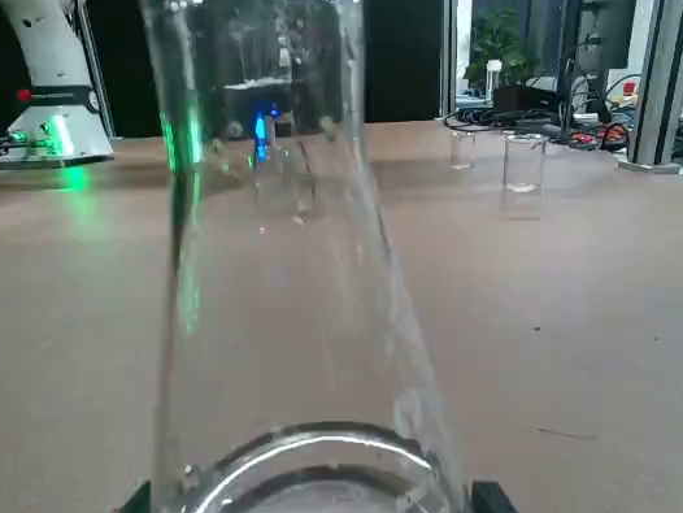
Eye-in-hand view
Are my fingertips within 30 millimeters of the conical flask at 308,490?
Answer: Yes
